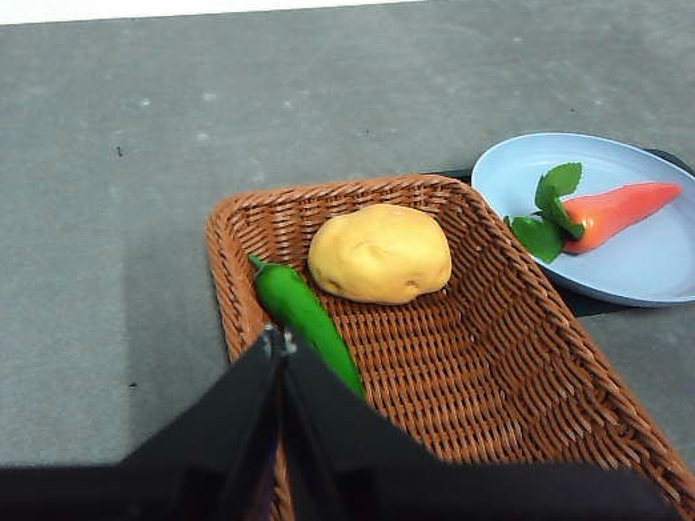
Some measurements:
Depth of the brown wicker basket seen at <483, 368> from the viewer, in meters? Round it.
Roughly 0.37 m from the viewpoint.
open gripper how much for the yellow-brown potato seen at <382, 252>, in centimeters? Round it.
Something like 6 cm.
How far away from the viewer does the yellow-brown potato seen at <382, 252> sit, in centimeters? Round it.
I'd say 37 cm.
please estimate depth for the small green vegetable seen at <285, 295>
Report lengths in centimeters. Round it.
About 37 cm from the camera.
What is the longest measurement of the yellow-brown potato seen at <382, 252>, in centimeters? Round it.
close to 9 cm
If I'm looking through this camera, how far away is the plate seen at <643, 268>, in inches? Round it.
Depth: 18 in.
